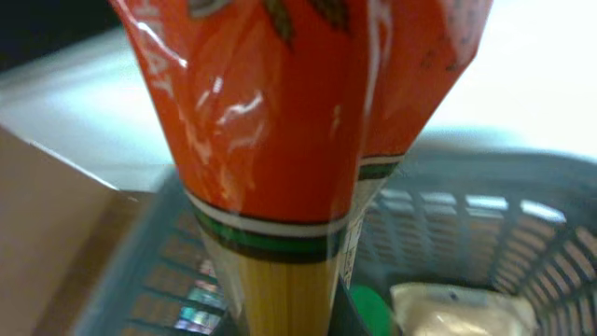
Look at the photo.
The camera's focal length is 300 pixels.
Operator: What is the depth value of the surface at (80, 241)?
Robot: 846 millimeters
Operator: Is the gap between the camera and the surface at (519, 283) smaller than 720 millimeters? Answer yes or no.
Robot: Yes
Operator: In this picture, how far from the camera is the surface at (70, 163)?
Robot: 825 millimeters
